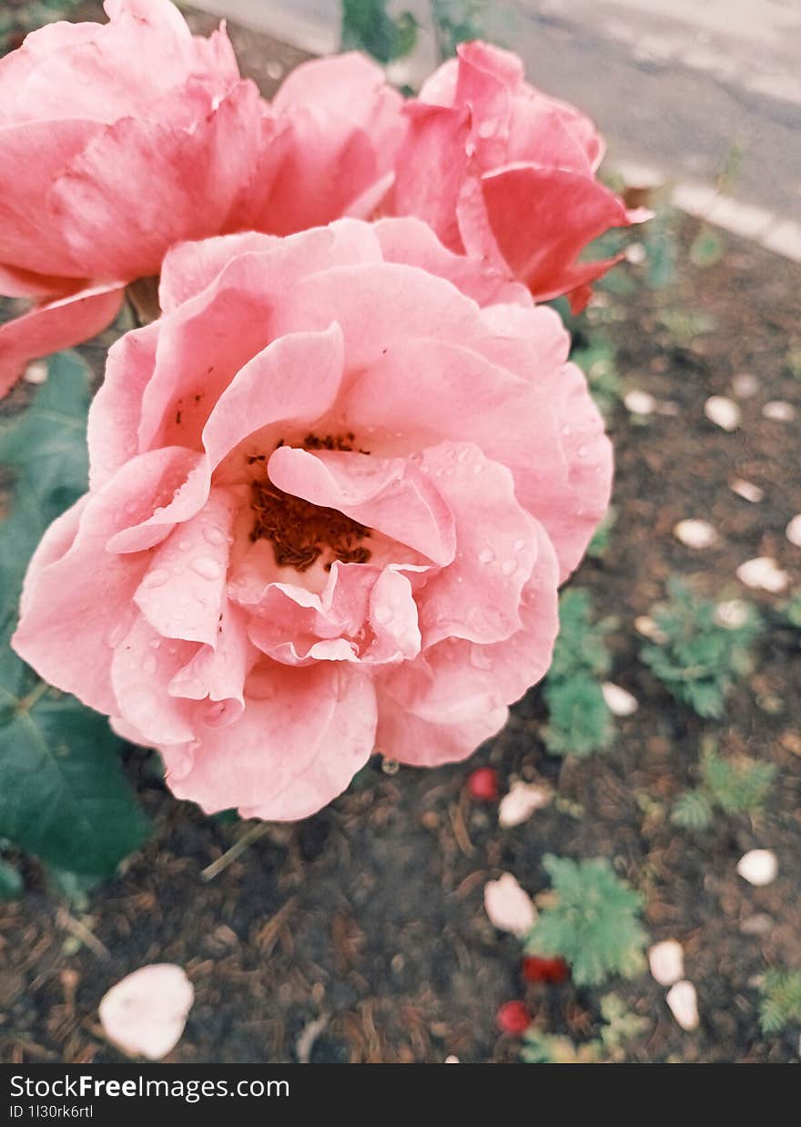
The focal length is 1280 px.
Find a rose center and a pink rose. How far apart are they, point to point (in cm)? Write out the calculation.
Rose center: at (306, 520), depth ~ 22.1 cm
Pink rose: at (320, 512), depth ~ 22.2 cm
Offset in the image plane ~ 0.3 cm
Depth offset = 22.2 - 22.1 = 0.1 cm
Distance = sqrt(offset in the image plane**2 + depth offset**2) = sqrt(0.3**2 + 0.1**2) = 0.3 cm
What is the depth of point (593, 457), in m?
0.22
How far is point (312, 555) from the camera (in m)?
0.22
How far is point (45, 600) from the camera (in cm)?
20.0
